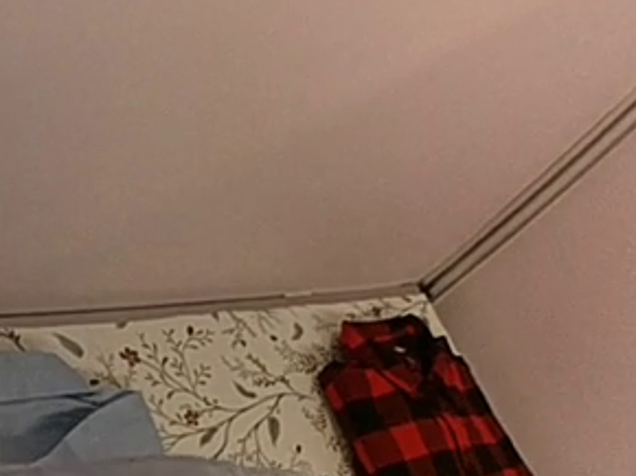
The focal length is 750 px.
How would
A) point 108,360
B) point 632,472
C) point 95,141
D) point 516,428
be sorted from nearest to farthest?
point 95,141 → point 108,360 → point 632,472 → point 516,428

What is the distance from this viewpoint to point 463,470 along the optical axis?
761 millimetres

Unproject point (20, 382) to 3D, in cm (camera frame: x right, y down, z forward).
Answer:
(-21.8, 11.0, 51.8)

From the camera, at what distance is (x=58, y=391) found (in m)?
0.535

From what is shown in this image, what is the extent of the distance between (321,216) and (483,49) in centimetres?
22.1

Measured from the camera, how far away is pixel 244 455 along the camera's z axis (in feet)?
2.114

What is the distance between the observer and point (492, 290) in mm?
1020

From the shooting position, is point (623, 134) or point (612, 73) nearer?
point (612, 73)

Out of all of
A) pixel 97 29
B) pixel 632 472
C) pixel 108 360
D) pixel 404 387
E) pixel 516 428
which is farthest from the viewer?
pixel 516 428

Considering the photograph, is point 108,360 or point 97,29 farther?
point 108,360

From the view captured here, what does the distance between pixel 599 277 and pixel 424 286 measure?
25.7cm

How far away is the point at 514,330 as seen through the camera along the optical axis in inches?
39.15

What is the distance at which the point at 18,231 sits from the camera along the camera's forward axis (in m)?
0.492

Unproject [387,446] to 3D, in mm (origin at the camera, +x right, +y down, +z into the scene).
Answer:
(70, 201, 710)

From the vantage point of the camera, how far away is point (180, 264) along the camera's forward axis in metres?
0.650

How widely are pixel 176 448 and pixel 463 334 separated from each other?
21.78 inches

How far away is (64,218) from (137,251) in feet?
0.324

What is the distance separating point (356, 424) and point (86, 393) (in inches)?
10.96

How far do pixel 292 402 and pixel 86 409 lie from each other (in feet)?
0.786

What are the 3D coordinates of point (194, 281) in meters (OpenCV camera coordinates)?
(-0.116, 0.041, 0.693)

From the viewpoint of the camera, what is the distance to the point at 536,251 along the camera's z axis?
3.203 feet

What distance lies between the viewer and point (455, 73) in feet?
1.972

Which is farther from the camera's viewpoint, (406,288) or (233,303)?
(406,288)
